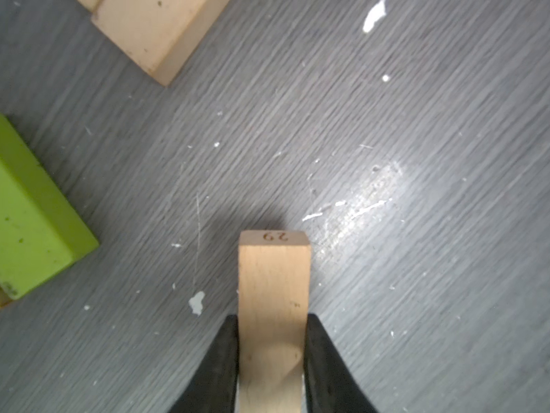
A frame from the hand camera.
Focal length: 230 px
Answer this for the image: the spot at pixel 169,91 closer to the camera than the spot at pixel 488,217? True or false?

True

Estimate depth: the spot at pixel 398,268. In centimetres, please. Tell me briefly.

The spot at pixel 398,268 sits 11.1 cm from the camera.

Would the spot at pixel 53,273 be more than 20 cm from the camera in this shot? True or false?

False

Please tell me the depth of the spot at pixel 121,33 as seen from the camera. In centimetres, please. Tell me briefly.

From the viewpoint of this photo, the spot at pixel 121,33 is 7.0 cm away.

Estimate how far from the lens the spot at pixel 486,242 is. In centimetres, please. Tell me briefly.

Looking through the camera, the spot at pixel 486,242 is about 11.2 cm away.

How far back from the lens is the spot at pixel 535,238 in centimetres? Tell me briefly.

Looking through the camera, the spot at pixel 535,238 is about 11.3 cm away.

